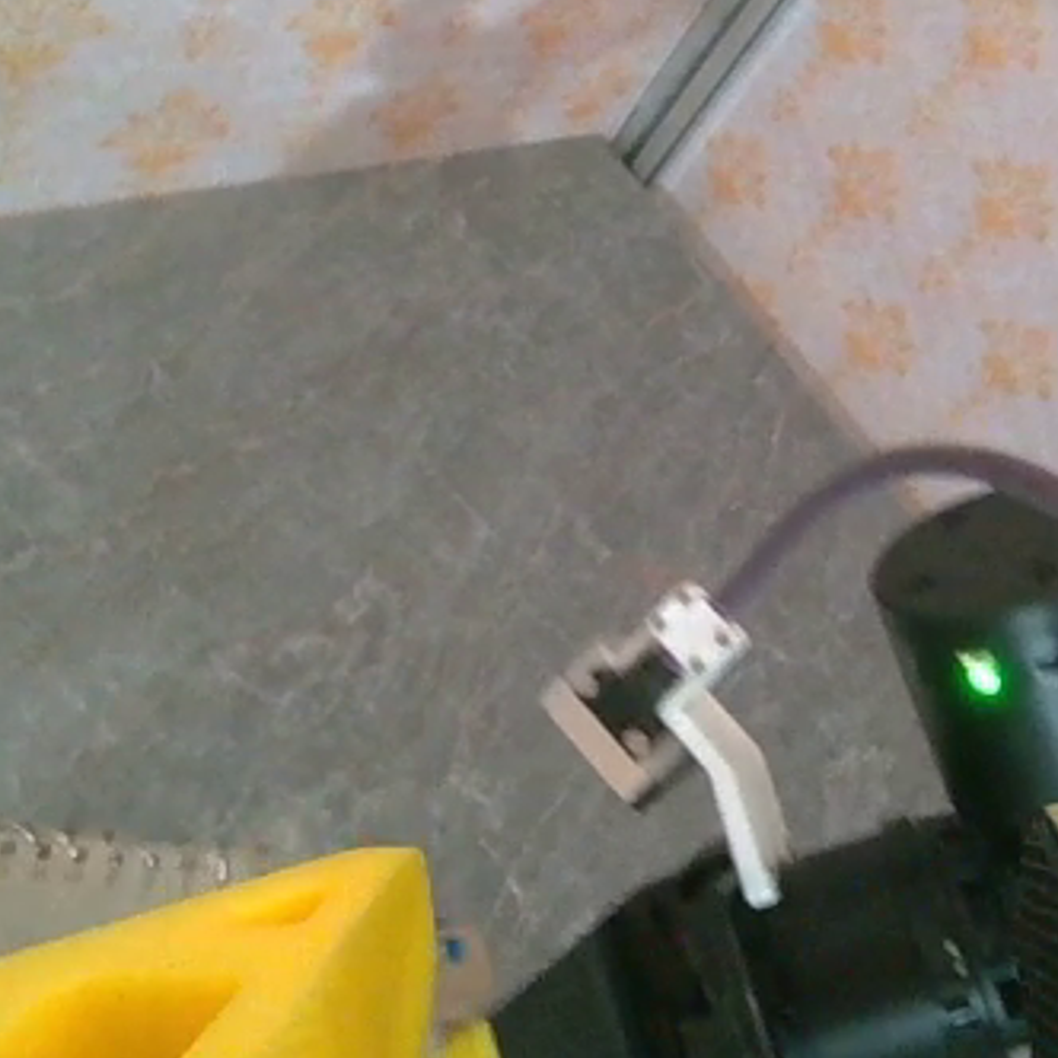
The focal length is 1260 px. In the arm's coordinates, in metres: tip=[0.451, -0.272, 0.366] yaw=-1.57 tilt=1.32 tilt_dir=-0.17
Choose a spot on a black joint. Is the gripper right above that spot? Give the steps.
Black joint: pixel (1046, 683)
Spot straight below the gripper: below the picture
Gap right in the picture: about 0.121 m
Gap up in the picture: about 0.101 m
Picture right, in the arm's axes = (cos(yaw), sin(yaw)) = (cos(-1.57), sin(-1.57)) = (0.001, -1.000)
Picture up, in the arm's axes = (-sin(yaw), cos(yaw)) = (1.000, 0.001)
Move = gap right * picture right + gap up * picture up = 0.121 * (0.001, -1.000) + 0.101 * (1.000, 0.001) = (0.101, -0.121) m
New position = tip + move = (0.451, -0.272) + (0.101, -0.121) = (0.552, -0.393) m
Distance to move = sqrt(0.101^2 + (-0.121)^2) = 0.158 m
Lined up (within 0.02 m)? 0.158 >= 0.02, so no
